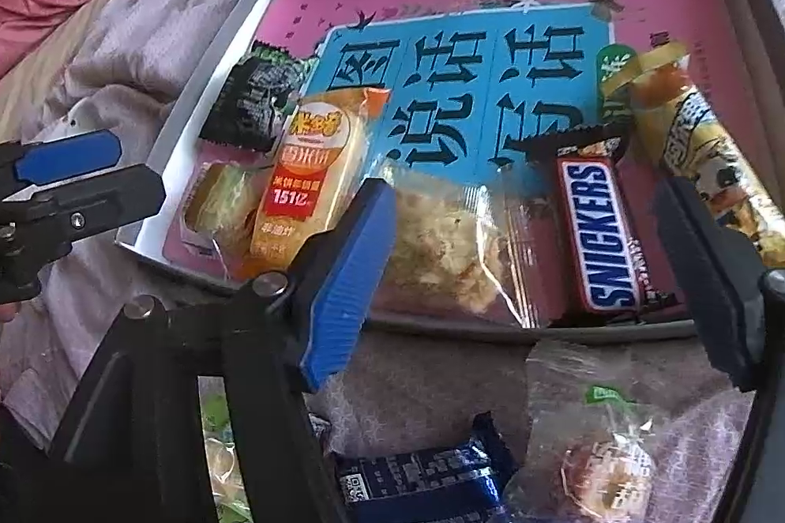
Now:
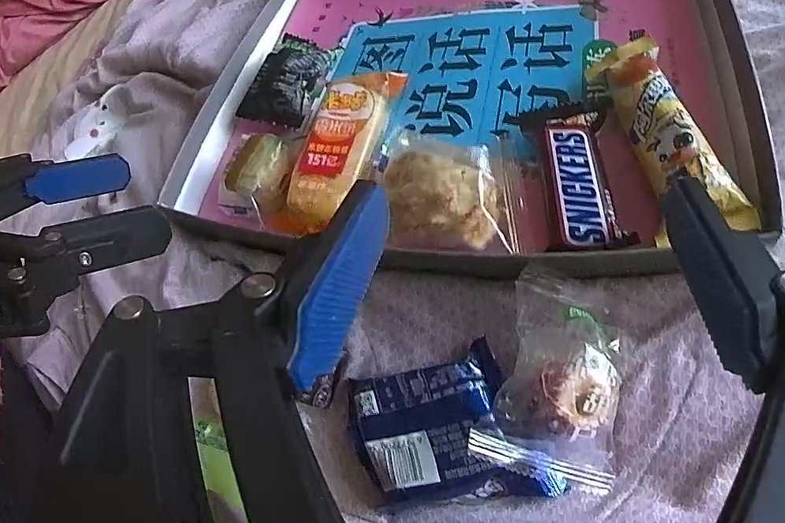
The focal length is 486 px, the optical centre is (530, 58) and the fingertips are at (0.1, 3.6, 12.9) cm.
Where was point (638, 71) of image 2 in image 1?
[668, 87]
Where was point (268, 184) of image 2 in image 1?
[230, 224]
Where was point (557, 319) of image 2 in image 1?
[577, 398]
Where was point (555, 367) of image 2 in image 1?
[578, 459]
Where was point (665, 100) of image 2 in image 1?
[704, 125]
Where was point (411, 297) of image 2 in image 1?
[402, 363]
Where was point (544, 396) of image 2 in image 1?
[565, 493]
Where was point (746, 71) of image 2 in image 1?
out of view
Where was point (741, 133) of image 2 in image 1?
out of view
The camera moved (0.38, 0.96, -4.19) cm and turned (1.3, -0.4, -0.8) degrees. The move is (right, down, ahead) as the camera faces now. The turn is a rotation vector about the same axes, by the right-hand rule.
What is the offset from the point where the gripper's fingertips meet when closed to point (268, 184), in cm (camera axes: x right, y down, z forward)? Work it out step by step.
Match in image 1: (230, 224)
Lens distortion: too large to triangulate
Depth by eye: about 20.8 cm
Right of the camera: about -12.9 cm
Down from the camera: about 6.2 cm
Offset = (right, down, depth) - fingertips = (-12.9, 6.2, 20.8) - (0.1, 3.6, 12.9) = (-13.0, 2.6, 7.9) cm
Between the fingers? no
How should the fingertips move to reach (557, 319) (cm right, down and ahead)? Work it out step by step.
Match in image 1: (577, 398)
Lens distortion: too large to triangulate
Depth by eye: about 15.6 cm
Right of the camera: about 0.9 cm
Down from the camera: about 9.3 cm
Offset = (right, down, depth) - fingertips = (0.9, 9.3, 15.6) - (0.1, 3.6, 12.9) = (0.8, 5.7, 2.7) cm
Between the fingers? no
